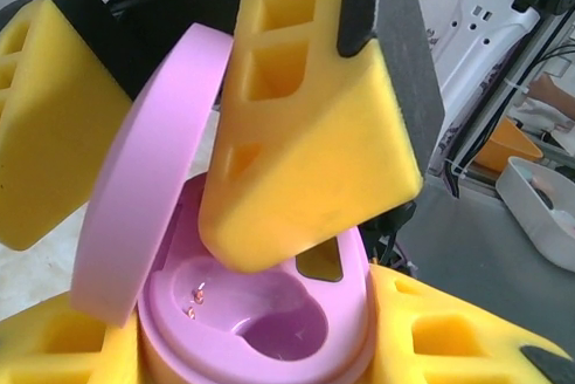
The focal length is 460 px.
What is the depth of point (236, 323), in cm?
7.6
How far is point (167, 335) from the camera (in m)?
0.07
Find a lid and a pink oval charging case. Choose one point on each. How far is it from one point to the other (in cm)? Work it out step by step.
Lid: at (158, 182), depth ≈ 6.1 cm
Pink oval charging case: at (193, 354), depth ≈ 6.6 cm
Difference in the image plane ≈ 2.6 cm
Depth difference = 6.6 - 6.1 = 0.5 cm
Total distance = √(difference in the image plane² + depth difference²) = √(2.6² + 0.5²) = 2.6 cm
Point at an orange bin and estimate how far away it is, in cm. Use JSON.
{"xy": [512, 146], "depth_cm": 98.5}
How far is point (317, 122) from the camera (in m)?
0.07
